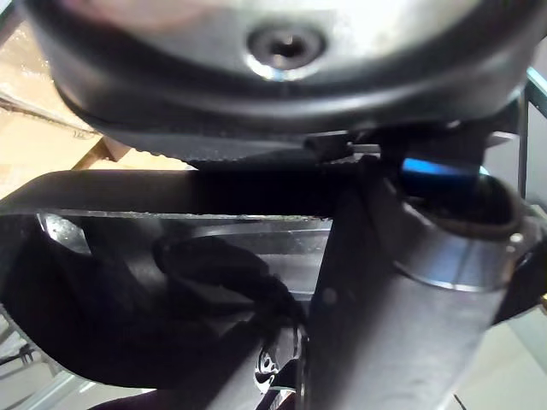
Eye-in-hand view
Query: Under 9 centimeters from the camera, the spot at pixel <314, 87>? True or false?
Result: true
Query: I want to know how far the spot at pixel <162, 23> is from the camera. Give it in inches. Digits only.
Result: 1.5
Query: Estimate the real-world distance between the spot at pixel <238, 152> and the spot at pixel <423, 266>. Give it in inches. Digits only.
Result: 1.8
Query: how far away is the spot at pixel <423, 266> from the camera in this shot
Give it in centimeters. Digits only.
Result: 4.4
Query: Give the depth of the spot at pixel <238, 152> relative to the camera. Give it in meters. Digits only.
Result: 0.061
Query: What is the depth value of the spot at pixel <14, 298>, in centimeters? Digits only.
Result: 11.9
